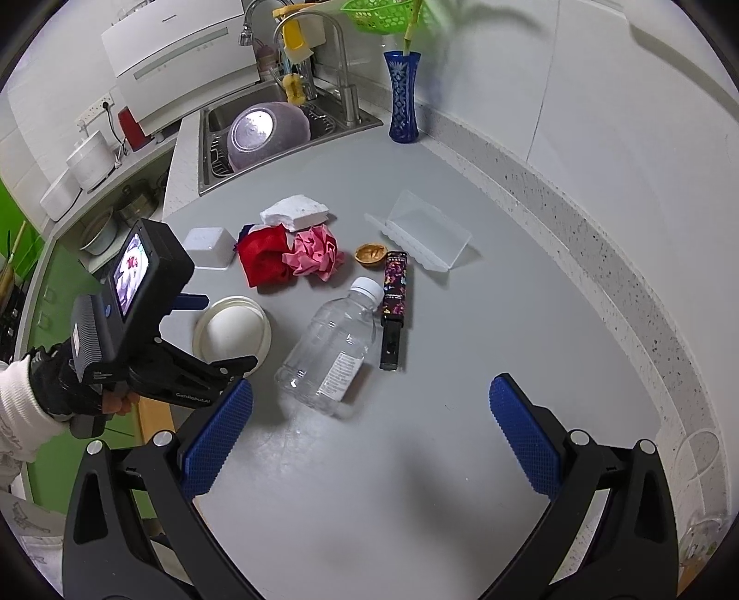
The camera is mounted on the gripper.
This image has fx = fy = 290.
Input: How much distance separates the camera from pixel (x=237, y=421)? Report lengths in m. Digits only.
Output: 0.091
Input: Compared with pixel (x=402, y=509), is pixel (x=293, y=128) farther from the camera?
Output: yes
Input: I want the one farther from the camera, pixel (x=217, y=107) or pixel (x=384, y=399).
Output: pixel (x=217, y=107)
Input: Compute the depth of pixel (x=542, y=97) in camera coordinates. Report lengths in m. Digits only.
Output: 0.234
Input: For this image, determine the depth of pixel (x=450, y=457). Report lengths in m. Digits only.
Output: 0.215
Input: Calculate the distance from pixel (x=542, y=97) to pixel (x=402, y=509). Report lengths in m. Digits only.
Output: 0.470
